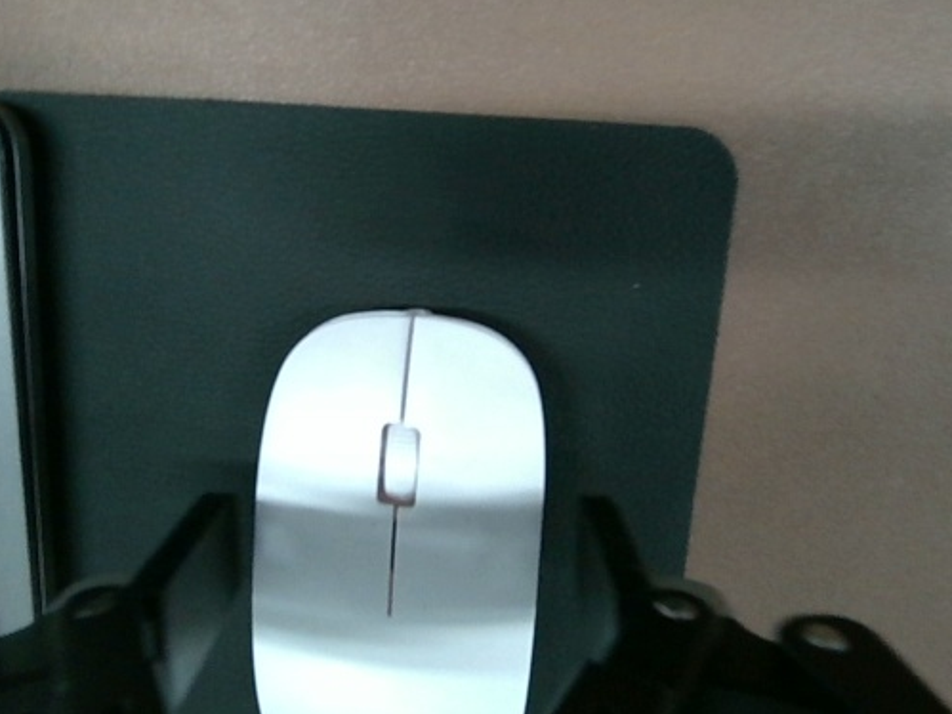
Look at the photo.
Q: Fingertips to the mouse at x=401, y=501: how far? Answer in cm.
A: approx. 2.2cm
